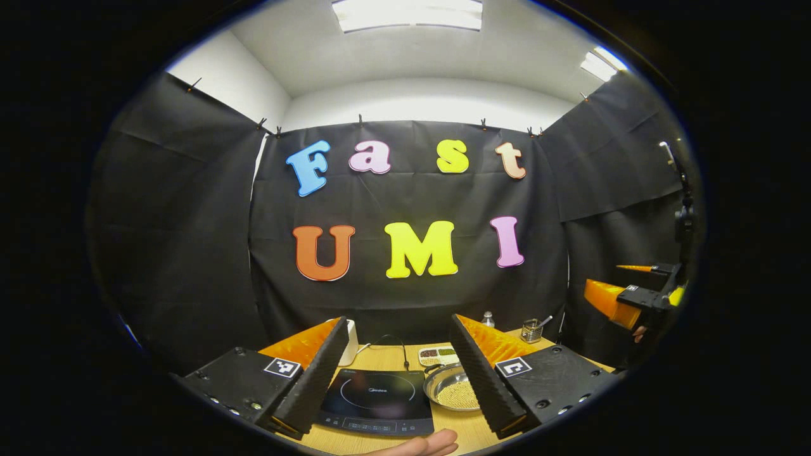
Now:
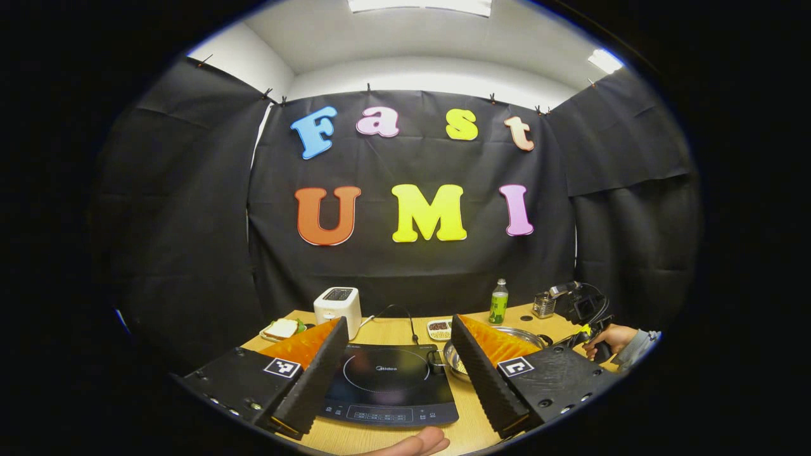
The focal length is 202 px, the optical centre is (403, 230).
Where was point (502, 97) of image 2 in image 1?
[494, 121]
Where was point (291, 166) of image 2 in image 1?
[288, 203]
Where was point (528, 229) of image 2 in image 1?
[519, 260]
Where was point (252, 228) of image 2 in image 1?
[254, 262]
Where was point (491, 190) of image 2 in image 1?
[482, 224]
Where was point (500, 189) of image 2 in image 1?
[491, 221]
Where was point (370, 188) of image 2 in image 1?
[364, 226]
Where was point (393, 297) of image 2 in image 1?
[388, 327]
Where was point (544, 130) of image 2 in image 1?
[536, 154]
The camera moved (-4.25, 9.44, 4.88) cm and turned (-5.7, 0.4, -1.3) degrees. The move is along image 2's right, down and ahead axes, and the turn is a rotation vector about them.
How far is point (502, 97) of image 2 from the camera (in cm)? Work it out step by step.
In image 1: (494, 121)
Lens distortion: too large to triangulate
Estimated depth ≈ 100.4 cm
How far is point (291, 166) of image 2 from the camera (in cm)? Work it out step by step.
In image 1: (288, 203)
Lens distortion: too large to triangulate
Estimated depth ≈ 84.2 cm
